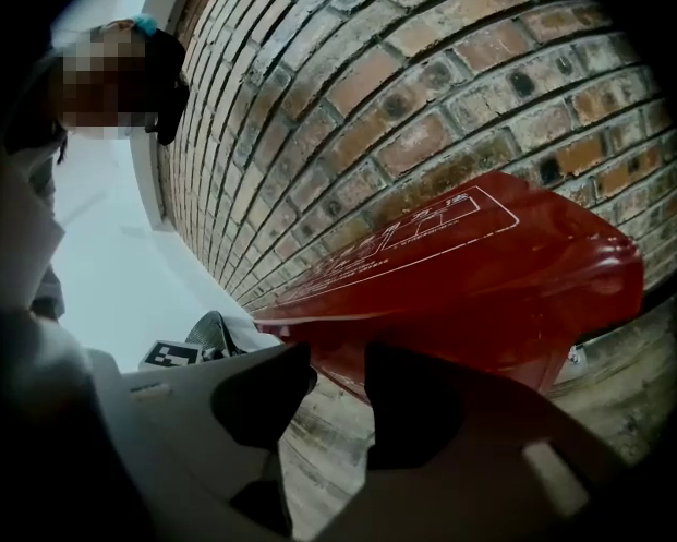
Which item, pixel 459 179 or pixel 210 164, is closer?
pixel 459 179

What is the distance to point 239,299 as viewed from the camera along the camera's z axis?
39.69 inches

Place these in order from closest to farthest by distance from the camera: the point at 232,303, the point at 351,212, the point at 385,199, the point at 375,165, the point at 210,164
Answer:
the point at 375,165 → the point at 385,199 → the point at 351,212 → the point at 210,164 → the point at 232,303

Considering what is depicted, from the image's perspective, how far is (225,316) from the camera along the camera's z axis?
3.451 feet

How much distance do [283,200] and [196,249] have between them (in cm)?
95.5

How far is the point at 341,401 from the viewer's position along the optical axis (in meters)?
0.62

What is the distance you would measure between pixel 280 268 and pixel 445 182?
48.1 centimetres

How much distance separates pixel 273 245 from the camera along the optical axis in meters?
0.46

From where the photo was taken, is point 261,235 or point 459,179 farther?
point 261,235

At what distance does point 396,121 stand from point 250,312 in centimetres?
126.0

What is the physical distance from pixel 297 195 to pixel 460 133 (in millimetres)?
297

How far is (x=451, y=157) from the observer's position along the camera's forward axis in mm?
165

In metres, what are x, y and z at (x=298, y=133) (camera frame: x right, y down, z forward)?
(-0.070, -0.236, 0.227)

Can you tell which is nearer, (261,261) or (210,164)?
(210,164)

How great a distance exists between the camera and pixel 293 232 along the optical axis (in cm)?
38.5

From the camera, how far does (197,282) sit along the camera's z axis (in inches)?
38.28

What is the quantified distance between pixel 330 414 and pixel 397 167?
2.895 feet

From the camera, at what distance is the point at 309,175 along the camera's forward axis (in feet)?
0.89

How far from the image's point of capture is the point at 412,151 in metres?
0.18

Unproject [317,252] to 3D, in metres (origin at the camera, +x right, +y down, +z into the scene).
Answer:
(-0.050, -0.045, 0.391)

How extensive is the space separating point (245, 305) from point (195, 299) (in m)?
0.39

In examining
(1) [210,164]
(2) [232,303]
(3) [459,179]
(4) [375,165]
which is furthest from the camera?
(2) [232,303]

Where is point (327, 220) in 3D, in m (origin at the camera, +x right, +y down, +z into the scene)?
(-0.022, -0.101, 0.321)
